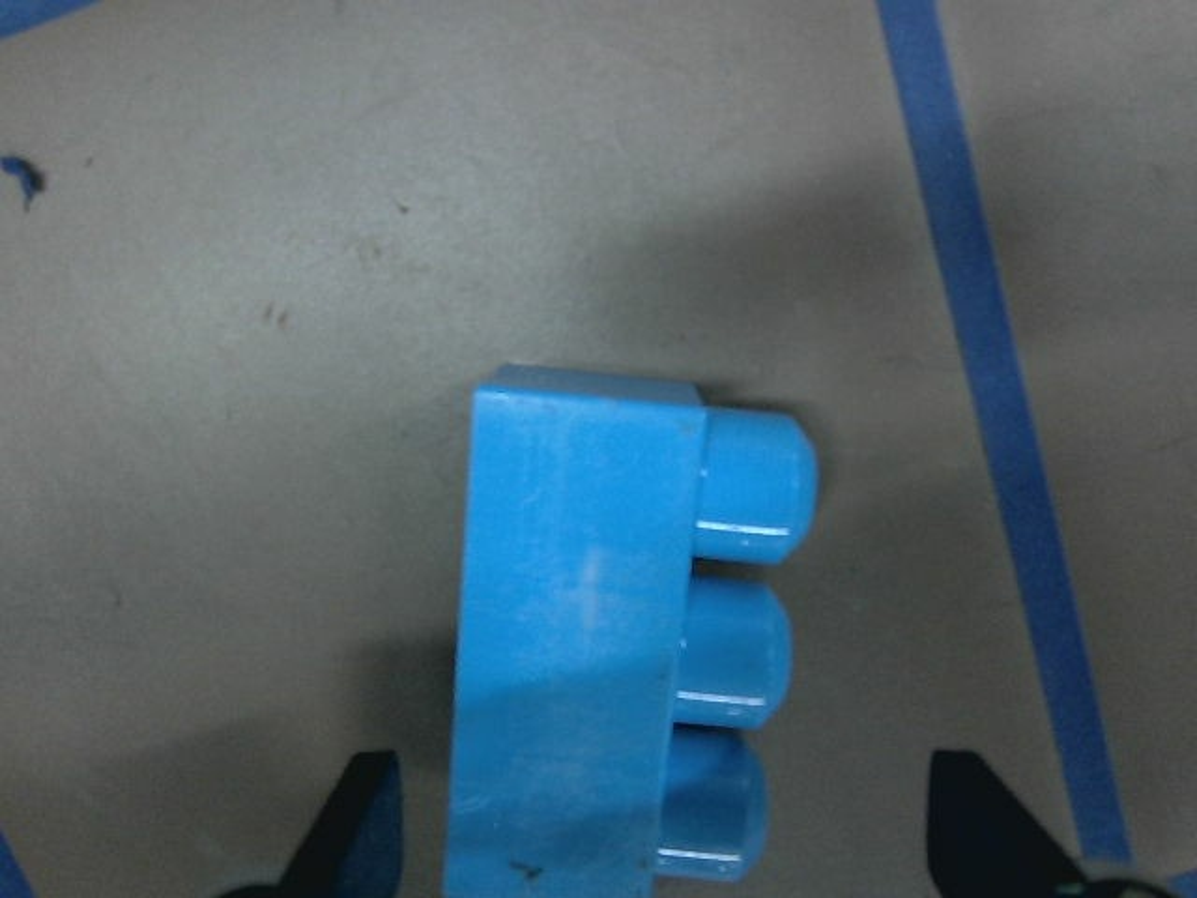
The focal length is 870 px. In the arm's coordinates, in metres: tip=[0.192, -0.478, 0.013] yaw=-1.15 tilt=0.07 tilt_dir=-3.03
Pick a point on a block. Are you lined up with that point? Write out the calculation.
Block: pixel (580, 657)
Spot straight below the gripper: (670, 763)
Gap right in the picture ~ -0.015 m
Gap up in the picture ~ 0.024 m
Picture right, in the arm's axes = (cos(yaw), sin(yaw)) = (cos(-1.15), sin(-1.15)) = (0.408, -0.913)
Picture up, in the arm's axes = (-sin(yaw), cos(yaw)) = (0.913, 0.408)
Move = gap right * picture right + gap up * picture up = -0.015 * (0.408, -0.913) + 0.024 * (0.913, 0.408) = (0.016, 0.023) m
Target = tip + move = (0.192, -0.478) + (0.016, 0.023) = (0.208, -0.455) m
Distance to move = sqrt(0.016**2 + 0.023**2) = 0.028 m
Lined up (within 0.02 m)? 0.028 >= 0.02, so no
